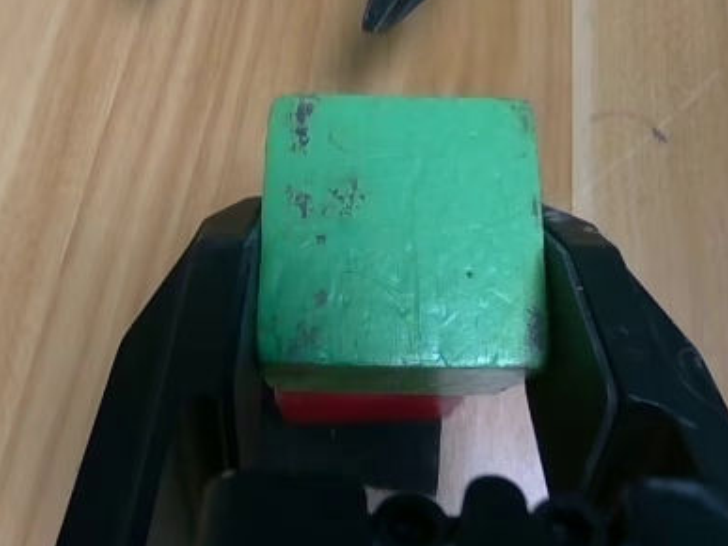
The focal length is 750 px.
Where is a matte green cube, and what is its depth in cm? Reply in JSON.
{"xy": [399, 234], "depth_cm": 10.1}
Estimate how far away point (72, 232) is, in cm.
21.4
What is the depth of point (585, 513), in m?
0.06
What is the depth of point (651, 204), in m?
0.21
